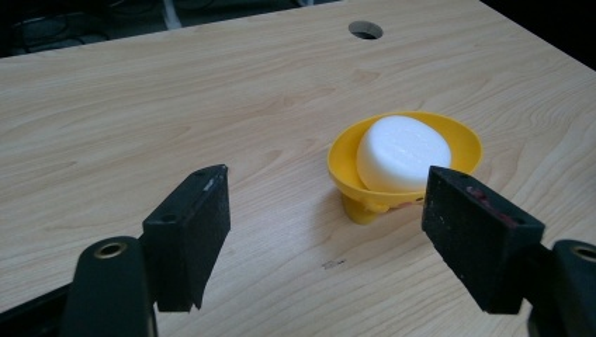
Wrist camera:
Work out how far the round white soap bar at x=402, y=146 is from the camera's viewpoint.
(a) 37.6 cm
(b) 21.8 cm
(b)
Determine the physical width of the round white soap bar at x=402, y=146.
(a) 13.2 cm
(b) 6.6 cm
(b)
